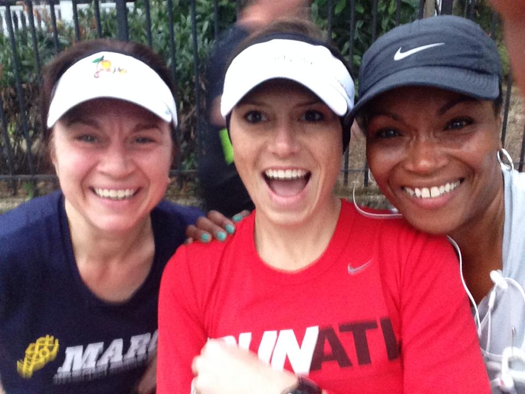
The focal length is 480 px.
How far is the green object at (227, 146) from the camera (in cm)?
77.4
